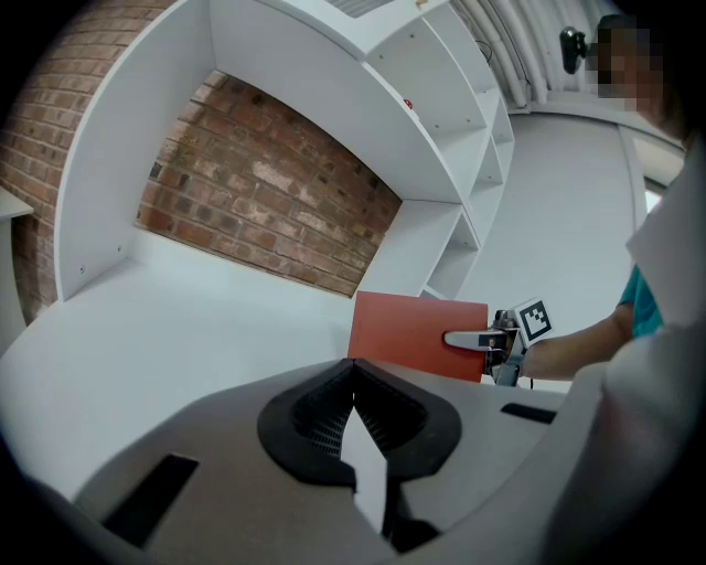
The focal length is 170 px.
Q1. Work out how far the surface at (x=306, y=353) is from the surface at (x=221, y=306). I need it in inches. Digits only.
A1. 9.6

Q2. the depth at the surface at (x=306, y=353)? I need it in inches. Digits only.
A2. 16.5

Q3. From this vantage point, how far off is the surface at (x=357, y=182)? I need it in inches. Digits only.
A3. 20.9

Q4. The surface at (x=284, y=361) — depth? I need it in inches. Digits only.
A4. 14.3

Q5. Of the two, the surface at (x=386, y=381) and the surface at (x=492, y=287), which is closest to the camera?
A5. surface at (x=386, y=381)

